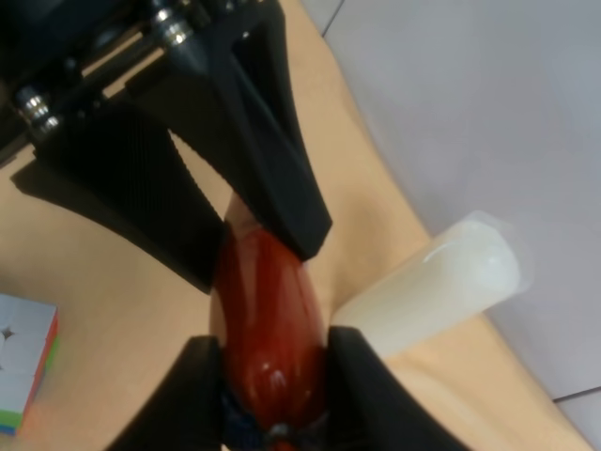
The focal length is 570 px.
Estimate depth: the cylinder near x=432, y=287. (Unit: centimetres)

Depth: 28.9 centimetres.

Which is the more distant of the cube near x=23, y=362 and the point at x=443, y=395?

The point at x=443, y=395 sits farther back.

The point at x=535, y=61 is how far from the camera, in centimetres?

Maybe 36.1 centimetres.

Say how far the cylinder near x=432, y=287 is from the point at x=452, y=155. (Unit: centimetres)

Best guess: 18.3 centimetres.

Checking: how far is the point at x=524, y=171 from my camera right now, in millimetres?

The point at x=524, y=171 sits about 399 millimetres away.

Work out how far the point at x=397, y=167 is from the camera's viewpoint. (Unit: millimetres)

About 487 millimetres.

